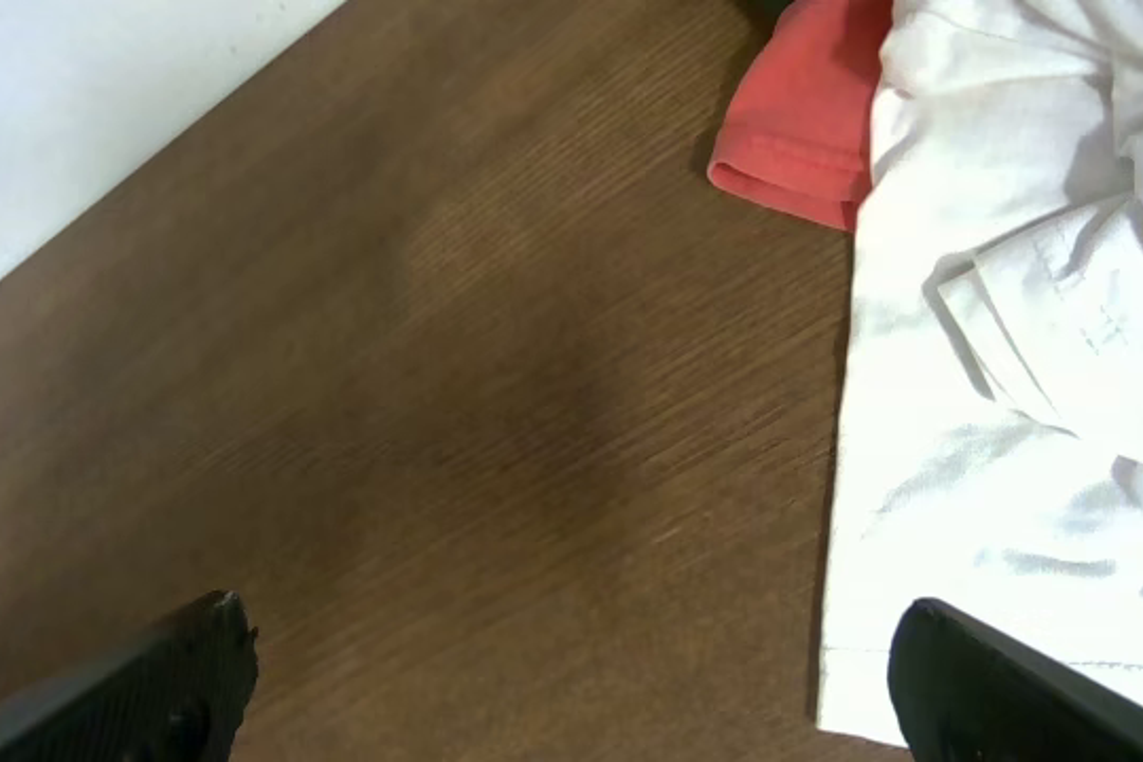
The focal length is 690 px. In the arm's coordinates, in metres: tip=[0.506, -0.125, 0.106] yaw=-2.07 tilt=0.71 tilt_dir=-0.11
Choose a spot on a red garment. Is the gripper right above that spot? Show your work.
Red garment: pixel (792, 147)
Going straight down, the gripper lands at: (694, 579)
Gap right in the picture ~ 0.034 m
Gap up in the picture ~ 0.125 m
Picture right, in the arm's axes = (cos(yaw), sin(yaw)) = (cos(-2.07), sin(-2.07)) = (-0.479, -0.878)
Picture up, in the arm's axes = (-sin(yaw), cos(yaw)) = (0.878, -0.479)
Move = gap right * picture right + gap up * picture up = 0.034 * (-0.479, -0.878) + 0.125 * (0.878, -0.479) = (0.093, -0.090) m
Target = tip + move = (0.506, -0.125) + (0.093, -0.090) = (0.599, -0.215) m
Distance to move = sqrt(0.093**2 + (-0.090)**2) = 0.129 m
Lined up (within 0.02 m)? 0.129 >= 0.02, so no
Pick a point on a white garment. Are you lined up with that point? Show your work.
White garment: pixel (1046, 504)
Going straight down, the gripper lands at: (694, 579)
Gap right in the picture ~ 0.089 m
Gap up in the picture ~ 0.020 m
Picture right, in the arm's axes = (cos(yaw), sin(yaw)) = (cos(-2.07), sin(-2.07)) = (-0.479, -0.878)
Picture up, in the arm's axes = (-sin(yaw), cos(yaw)) = (0.878, -0.479)
Move = gap right * picture right + gap up * picture up = 0.089 * (-0.479, -0.878) + 0.020 * (0.878, -0.479) = (-0.025, -0.088) m
Target = tip + move = (0.506, -0.125) + (-0.025, -0.088) = (0.481, -0.213) m
Distance to move = sqrt((-0.025)**2 + (-0.088)**2) = 0.091 m
Lined up (within 0.02 m)? 0.091 >= 0.02, so no
